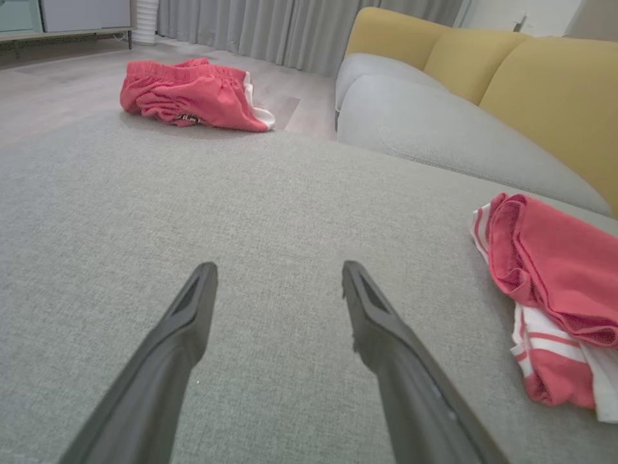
How far back from the lens is pixel x=7, y=79 in m? No need to be exact. Tell me briefly.
In camera coordinates, pixel x=7, y=79 has a depth of 1.4 metres.
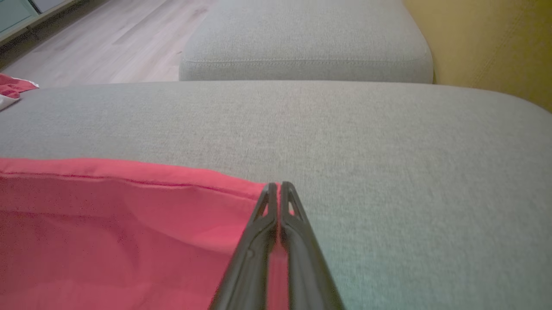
How far back from the lens is pixel x=371, y=71 in m? No need to be exact. Tell me briefly.
In camera coordinates, pixel x=371, y=71 has a depth of 0.4 metres.
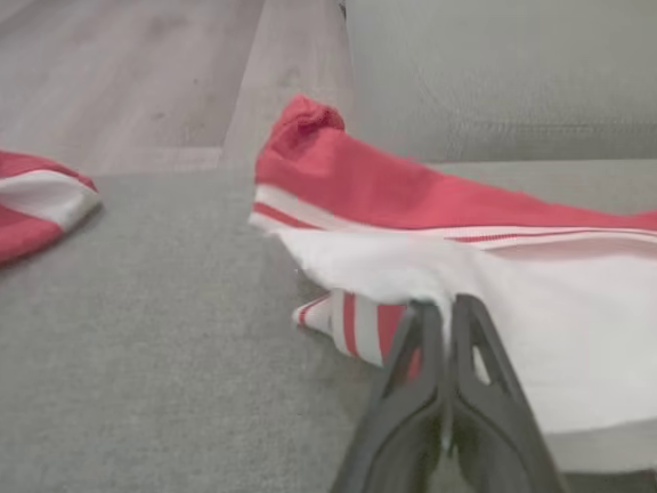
How far back from the lens is pixel x=651, y=78 in m? No need to be exact. Tell me briefly.
In camera coordinates, pixel x=651, y=78 has a depth of 0.5 metres.
